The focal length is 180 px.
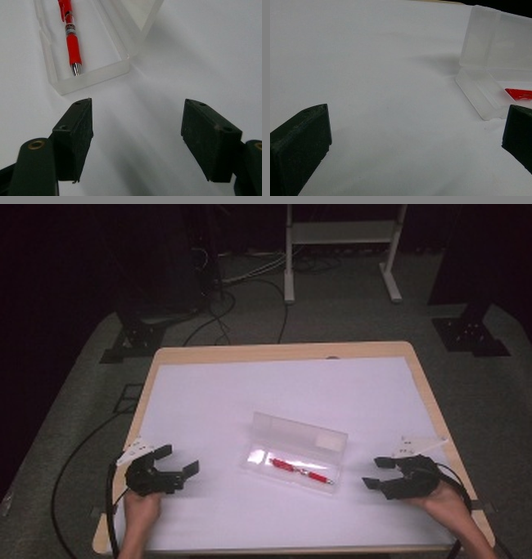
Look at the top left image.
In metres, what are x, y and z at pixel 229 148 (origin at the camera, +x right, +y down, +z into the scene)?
(0.038, 0.019, 0.071)

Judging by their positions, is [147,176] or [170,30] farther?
[170,30]

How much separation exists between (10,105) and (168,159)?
0.480 feet

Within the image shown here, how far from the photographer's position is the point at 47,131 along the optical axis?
0.470 ft

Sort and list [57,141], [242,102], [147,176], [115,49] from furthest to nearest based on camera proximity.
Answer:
[115,49] → [242,102] → [147,176] → [57,141]

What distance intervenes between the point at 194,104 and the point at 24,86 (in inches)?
6.08

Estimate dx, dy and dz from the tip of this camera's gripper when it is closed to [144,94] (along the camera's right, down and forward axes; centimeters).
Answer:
(1.0, -1.0, 4.4)

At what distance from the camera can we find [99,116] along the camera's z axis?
14.8 cm

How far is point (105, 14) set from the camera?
211mm

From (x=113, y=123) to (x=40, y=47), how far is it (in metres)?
0.124

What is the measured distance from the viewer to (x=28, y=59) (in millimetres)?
182

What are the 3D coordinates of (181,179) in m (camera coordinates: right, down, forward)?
(0.034, 0.056, 0.123)

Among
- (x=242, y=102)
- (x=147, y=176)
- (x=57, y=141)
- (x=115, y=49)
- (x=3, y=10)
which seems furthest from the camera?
(x=3, y=10)

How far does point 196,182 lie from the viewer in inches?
4.82

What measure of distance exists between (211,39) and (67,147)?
0.578ft

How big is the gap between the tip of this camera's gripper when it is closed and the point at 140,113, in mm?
36

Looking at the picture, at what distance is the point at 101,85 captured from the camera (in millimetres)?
163

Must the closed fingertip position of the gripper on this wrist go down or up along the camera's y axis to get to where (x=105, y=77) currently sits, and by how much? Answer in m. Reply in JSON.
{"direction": "up", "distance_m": 0.025}

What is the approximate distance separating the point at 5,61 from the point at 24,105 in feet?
0.216

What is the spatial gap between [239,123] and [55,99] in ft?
0.505

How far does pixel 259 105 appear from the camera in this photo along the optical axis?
0.148m

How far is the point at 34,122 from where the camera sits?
5.80 inches

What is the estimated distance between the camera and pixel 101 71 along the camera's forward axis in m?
0.152

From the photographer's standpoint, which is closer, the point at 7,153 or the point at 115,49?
the point at 7,153

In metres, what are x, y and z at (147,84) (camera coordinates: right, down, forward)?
(0.015, -0.012, 0.161)

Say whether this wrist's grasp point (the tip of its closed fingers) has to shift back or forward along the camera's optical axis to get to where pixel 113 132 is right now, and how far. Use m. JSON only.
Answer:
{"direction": "forward", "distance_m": 0.028}

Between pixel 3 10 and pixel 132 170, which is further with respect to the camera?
pixel 3 10
